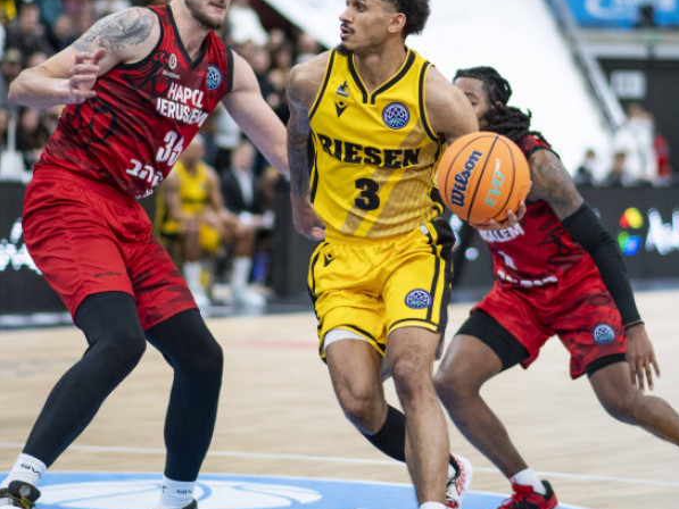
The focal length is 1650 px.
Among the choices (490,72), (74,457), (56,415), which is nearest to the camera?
(56,415)

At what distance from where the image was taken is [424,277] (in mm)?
5672

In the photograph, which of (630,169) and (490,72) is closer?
(490,72)

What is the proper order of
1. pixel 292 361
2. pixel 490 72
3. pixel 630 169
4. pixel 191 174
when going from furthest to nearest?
1. pixel 630 169
2. pixel 191 174
3. pixel 292 361
4. pixel 490 72

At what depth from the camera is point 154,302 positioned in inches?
231

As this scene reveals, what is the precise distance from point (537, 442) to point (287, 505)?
7.77ft

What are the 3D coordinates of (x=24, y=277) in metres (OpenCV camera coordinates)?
(-2.98, 0.22, 15.72)

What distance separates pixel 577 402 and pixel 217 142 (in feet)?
28.9

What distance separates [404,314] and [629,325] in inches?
40.5

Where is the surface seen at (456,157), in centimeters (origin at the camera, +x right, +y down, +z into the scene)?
(39, -33, 554)

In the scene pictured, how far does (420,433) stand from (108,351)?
107 centimetres

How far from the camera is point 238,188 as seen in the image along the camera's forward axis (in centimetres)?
1782

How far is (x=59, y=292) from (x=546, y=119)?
1870 cm

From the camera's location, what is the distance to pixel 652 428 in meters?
6.69

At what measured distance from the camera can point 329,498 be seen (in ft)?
23.4

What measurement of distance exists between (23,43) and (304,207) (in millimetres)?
11353

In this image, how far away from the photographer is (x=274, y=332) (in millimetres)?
15150

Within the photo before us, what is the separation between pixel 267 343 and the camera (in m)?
14.1

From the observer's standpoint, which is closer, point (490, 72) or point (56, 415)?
point (56, 415)

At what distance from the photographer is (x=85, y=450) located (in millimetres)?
8453

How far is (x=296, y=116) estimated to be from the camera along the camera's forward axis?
5.91 metres

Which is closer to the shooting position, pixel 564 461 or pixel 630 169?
pixel 564 461

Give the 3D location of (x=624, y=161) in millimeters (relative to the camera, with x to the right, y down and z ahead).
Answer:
(3945, -1279, 22681)
